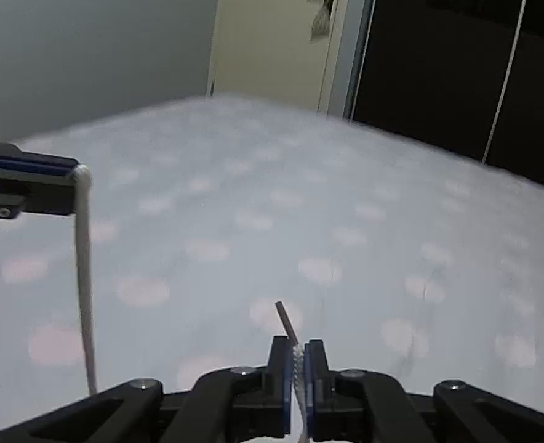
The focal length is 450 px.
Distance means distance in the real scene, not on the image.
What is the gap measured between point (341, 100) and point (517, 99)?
3.353 ft

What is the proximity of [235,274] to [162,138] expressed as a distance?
2.388ft

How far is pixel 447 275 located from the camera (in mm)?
854

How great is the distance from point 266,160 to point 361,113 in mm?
1576

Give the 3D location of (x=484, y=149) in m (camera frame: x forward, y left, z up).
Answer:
(2.364, -1.175, 0.412)

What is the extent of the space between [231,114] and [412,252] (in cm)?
100.2

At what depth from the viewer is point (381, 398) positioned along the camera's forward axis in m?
0.086

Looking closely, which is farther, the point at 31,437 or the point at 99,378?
the point at 99,378

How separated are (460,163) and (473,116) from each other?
3.143ft

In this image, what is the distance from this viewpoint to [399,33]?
2.414 metres

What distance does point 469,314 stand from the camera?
74.7 centimetres

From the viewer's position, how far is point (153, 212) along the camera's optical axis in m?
0.925

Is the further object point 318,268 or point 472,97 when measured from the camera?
point 472,97

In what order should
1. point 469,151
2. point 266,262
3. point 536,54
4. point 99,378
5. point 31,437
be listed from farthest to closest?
point 469,151
point 536,54
point 266,262
point 99,378
point 31,437

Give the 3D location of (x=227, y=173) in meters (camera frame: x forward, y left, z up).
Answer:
(1.161, 0.113, 0.121)

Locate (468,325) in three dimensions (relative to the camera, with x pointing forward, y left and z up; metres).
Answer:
(0.717, -0.329, -0.174)

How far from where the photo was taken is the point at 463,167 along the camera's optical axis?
151.2cm

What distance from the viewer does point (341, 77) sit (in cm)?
261.2

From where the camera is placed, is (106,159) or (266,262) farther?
(106,159)

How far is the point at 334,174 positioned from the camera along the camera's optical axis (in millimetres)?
1253

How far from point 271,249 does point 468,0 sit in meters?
2.110

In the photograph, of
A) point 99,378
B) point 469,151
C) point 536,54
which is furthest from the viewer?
point 469,151

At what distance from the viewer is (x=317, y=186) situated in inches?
45.79
